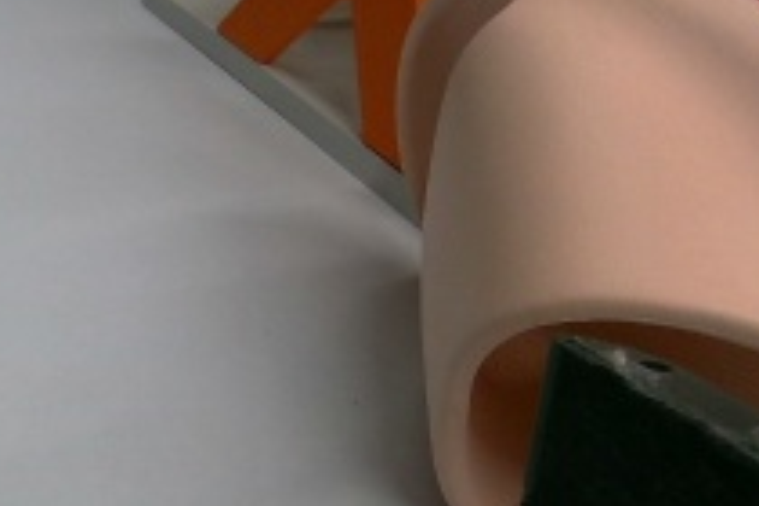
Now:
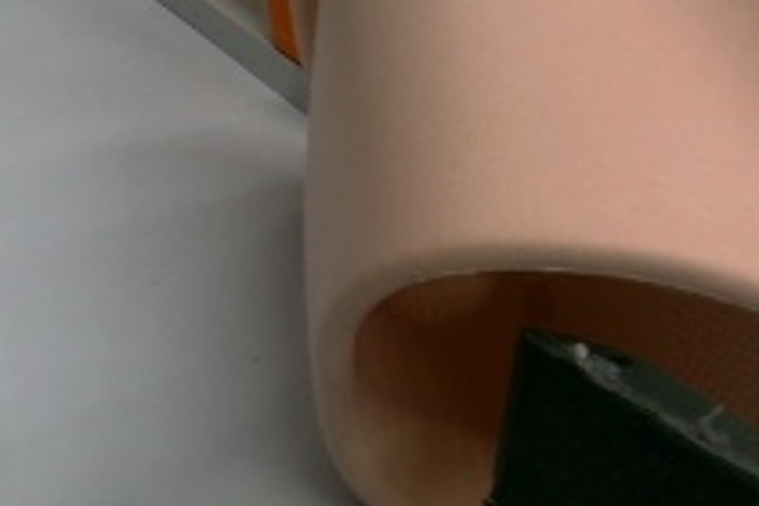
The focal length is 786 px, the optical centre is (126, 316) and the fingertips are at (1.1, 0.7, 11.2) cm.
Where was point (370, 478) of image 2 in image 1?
[468, 503]
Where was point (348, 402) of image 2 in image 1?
[463, 432]
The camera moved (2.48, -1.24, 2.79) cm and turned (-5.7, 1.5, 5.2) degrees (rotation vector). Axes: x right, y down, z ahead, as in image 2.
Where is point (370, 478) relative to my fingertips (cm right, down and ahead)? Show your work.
In image 1: (468, 503)
Lens distortion: small
With the camera's turn undone = (468, 503) rotated by (5.7, -1.5, -5.2) degrees = (450, 391)
Disparity in y = 391 - 478 = -87 px
Pixels from centre = 391 - 316 = 75 px
Depth = (focal length × move down - pixels from centre × move ahead) / disparity = (786 × (-1.24) - 75 × 2.79) / (-87) = (-974.64 - 209.25) / (-87) = -1183.89 / (-87) = 13.6 cm
Right of the camera = (x - centre x) × depth / focal length = (370 - 126) × 13.6 / 786 = 4.2 cm
Down from the camera = (y - centre y) × depth / focal length = (478 - 316) × 13.6 / 786 = 2.8 cm
Offset = (right, down, depth) - fingertips = (4.2, 2.8, 13.6) - (1.1, 0.7, 11.2) = (3.1, 2.1, 2.4) cm
Between the fingers? no
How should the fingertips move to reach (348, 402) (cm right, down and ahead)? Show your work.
In image 1: (463, 432)
Lens distortion: small
With the camera's turn undone = (463, 432) rotated by (5.7, -1.5, -5.2) degrees = (442, 323)
Disparity in x = 442 - 348 = 94 px
Pixels from centre = 442 - 126 = 316 px
Depth = (focal length × move right - pixels from centre × move ahead) / disparity = (786 × 2.48 - 316 × 2.79) / 94 = (1949.28 - 881.64) / 94 = 1067.64 / 94 = 11.4 cm
Right of the camera = (x - centre x) × depth / focal length = (348 - 126) × 11.4 / 786 = 3.2 cm
Down from the camera = (y - centre y) × depth / focal length = (402 - 316) × 11.4 / 786 = 1.2 cm
Offset = (right, down, depth) - fingertips = (3.2, 1.2, 11.4) - (1.1, 0.7, 11.2) = (2.1, 0.5, 0.2) cm
Between the fingers? maybe
